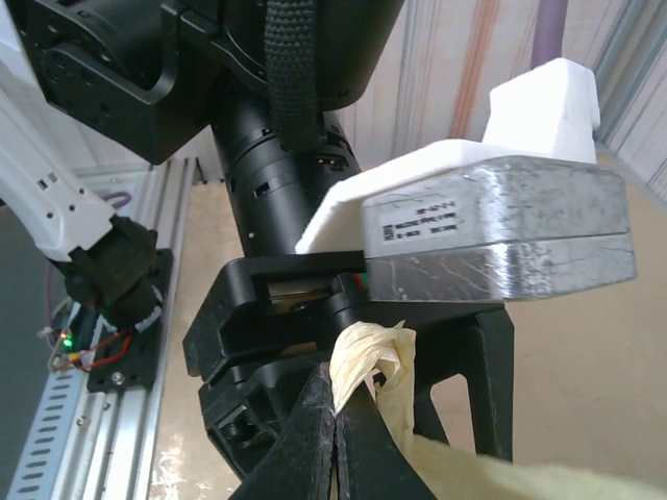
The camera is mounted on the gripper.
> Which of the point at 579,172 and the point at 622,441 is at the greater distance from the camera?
The point at 622,441.
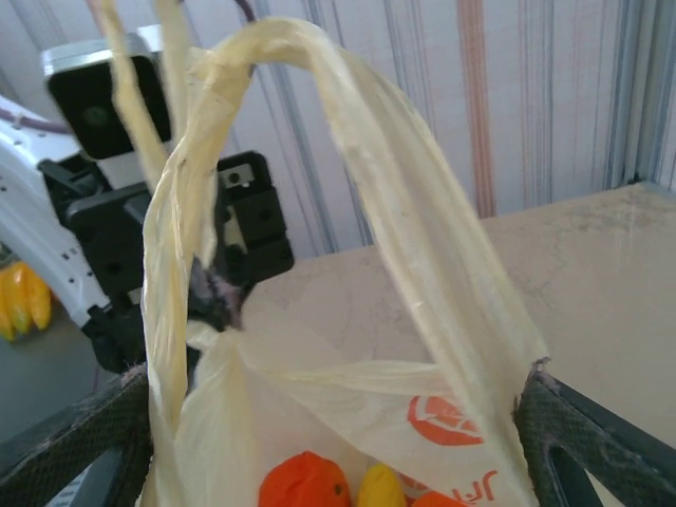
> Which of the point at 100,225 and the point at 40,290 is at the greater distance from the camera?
The point at 40,290.
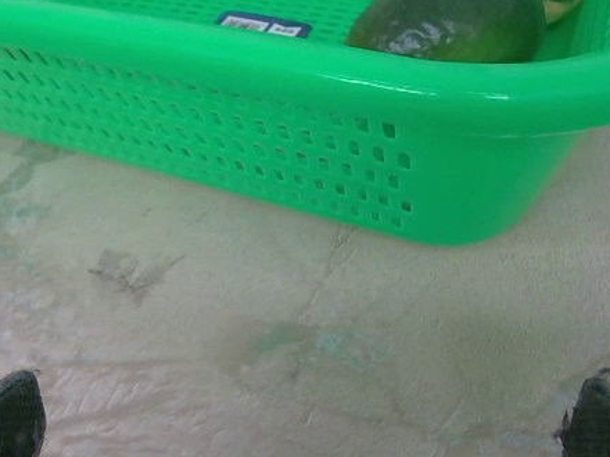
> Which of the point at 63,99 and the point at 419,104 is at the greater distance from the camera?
The point at 63,99.
